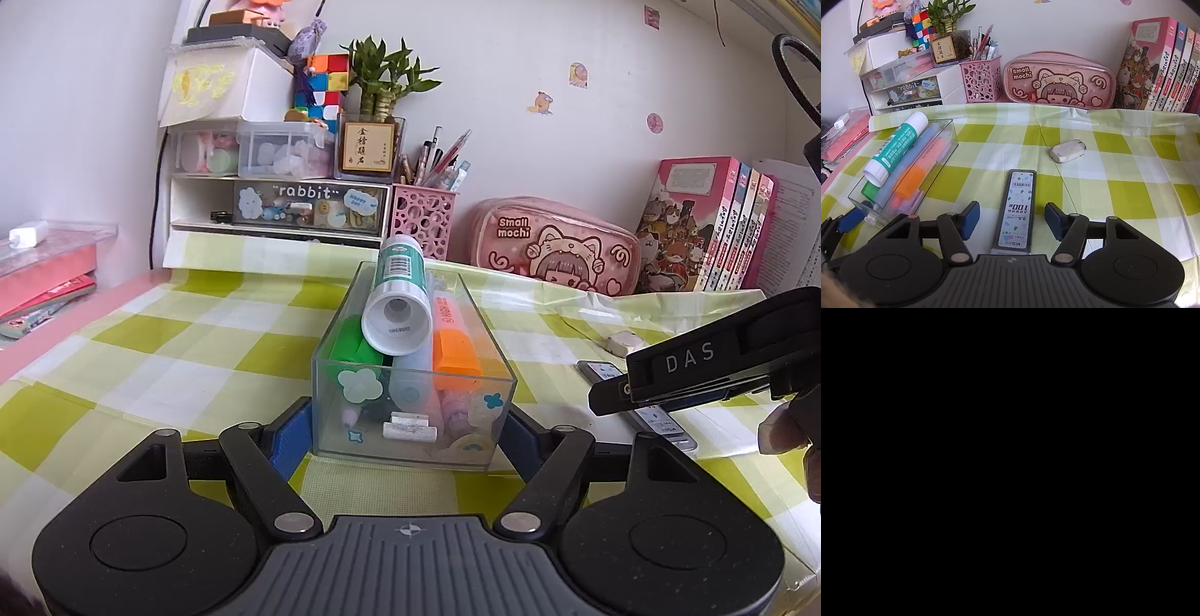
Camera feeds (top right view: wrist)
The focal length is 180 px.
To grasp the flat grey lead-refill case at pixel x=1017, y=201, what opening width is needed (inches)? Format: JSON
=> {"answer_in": 1.2}
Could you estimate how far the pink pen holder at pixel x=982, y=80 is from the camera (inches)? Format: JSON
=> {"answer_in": 13.4}
